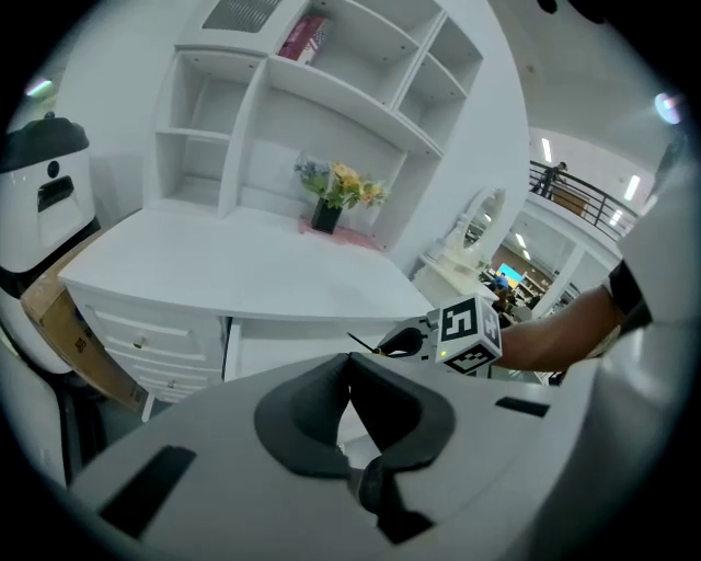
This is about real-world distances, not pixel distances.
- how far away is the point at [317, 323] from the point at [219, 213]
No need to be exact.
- around 469 mm
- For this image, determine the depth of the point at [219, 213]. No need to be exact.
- around 430 mm
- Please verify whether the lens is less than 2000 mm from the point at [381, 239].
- yes
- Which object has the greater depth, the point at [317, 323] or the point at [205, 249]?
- the point at [317, 323]
